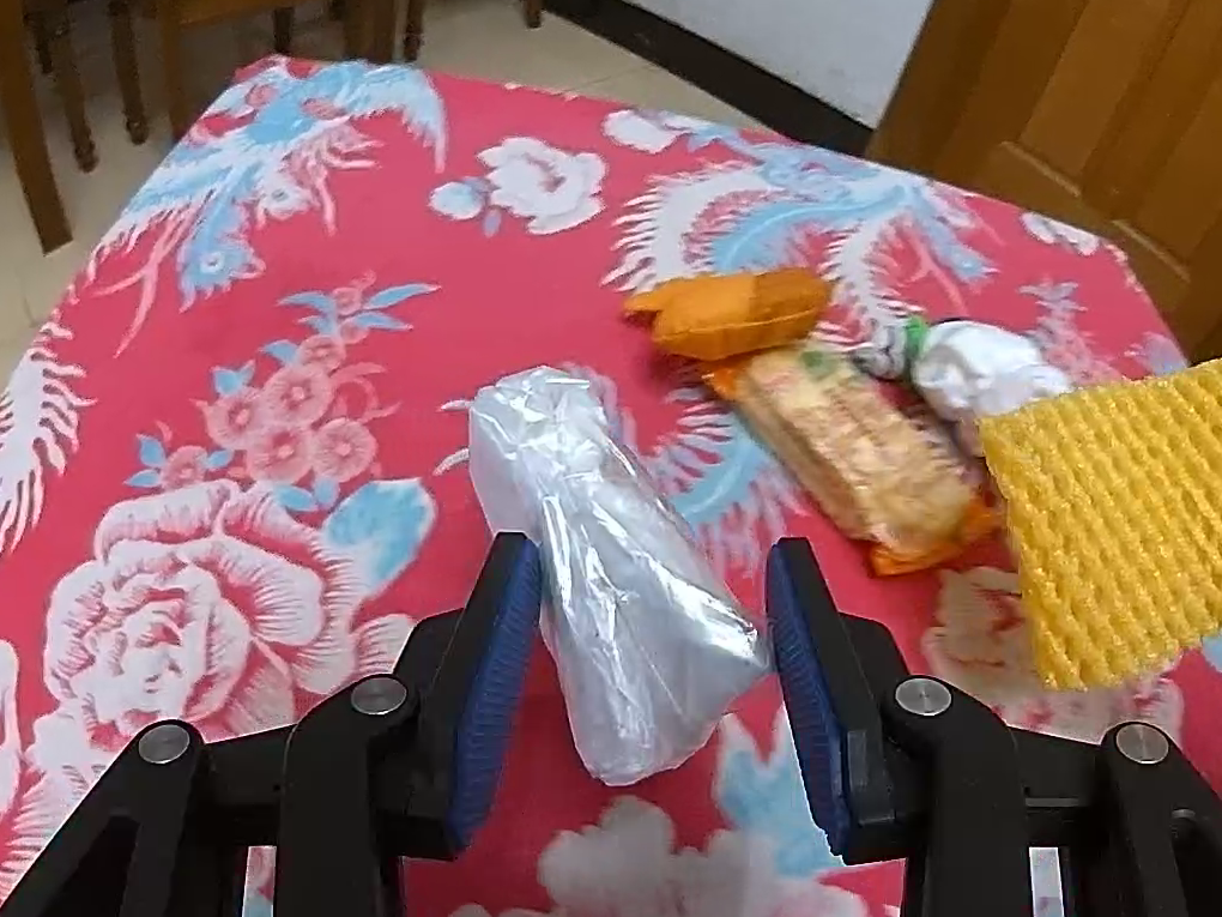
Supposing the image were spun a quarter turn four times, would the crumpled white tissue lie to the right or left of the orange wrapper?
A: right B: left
A
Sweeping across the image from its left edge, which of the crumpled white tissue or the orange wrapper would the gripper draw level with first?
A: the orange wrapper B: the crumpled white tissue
A
